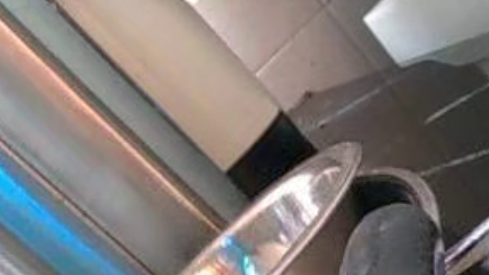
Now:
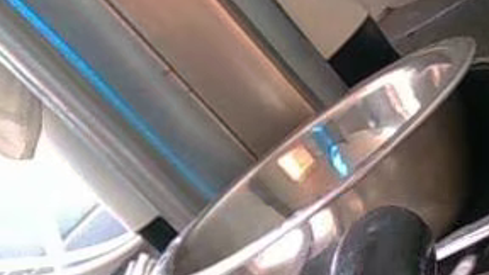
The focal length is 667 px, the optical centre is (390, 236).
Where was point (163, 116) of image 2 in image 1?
[60, 242]
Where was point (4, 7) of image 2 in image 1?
out of view
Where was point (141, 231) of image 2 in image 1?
out of view
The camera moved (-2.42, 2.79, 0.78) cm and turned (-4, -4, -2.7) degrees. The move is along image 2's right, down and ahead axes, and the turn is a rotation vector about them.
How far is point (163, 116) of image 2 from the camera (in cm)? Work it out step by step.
In image 1: (60, 242)
Lens distortion: small
Without the rotation = (60, 242) rotated by (4, 4, 2.7) degrees = (117, 182)
Disparity in y = 182 - 116 = 66 px
Pixels from centre = 182 - 236 = -54 px
Depth = (focal length × move down - pixels from centre × move ahead) / disparity = (667 × 2.79 - (-54) × 0.78) / 66 = (1860.93 - (-42.12)) / 66 = 1903.05 / 66 = 28.8 cm
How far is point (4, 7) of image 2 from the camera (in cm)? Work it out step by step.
In image 1: out of view, so can't triangulate
Depth by eye ≈ 26.0 cm
